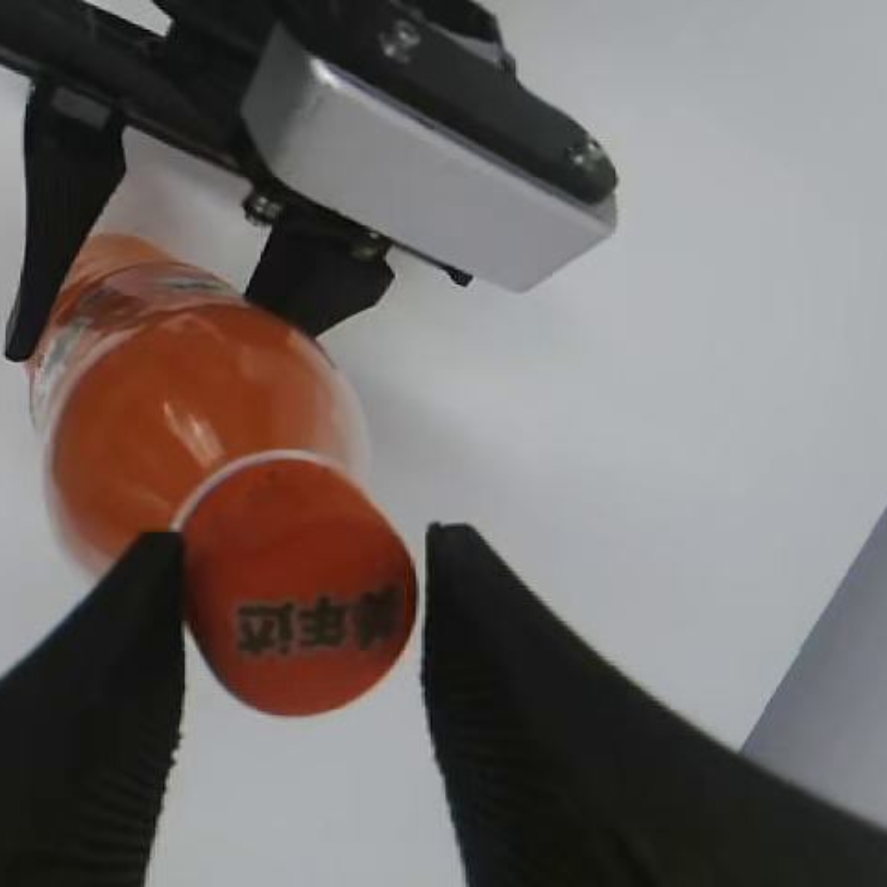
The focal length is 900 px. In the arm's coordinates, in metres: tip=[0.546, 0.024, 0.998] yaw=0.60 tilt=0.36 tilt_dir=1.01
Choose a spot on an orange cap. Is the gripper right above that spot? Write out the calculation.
Orange cap: pixel (296, 610)
Where the gripper would land: (311, 599)
Error right in the image: about -0.005 m
Error up in the image: about 0.005 m
Image right, in the arm's axes = (cos(yaw), sin(yaw)) = (cos(0.60), sin(0.60)) = (0.825, 0.565)
Image up, in the arm's axes = (-sin(yaw), cos(yaw)) = (-0.565, 0.825)
Move = error right * image right + error up * image up = -0.005 * (0.825, 0.565) + 0.005 * (-0.565, 0.825) = (-0.007, 0.001) m
Target = tip + move = (0.546, 0.024) + (-0.007, 0.001) = (0.539, 0.025) m
Distance to move = sqrt((-0.007)^2 + 0.001^2) = 0.007 m
Lined up (within 0.02 m)? 0.007 < 0.02, so yes
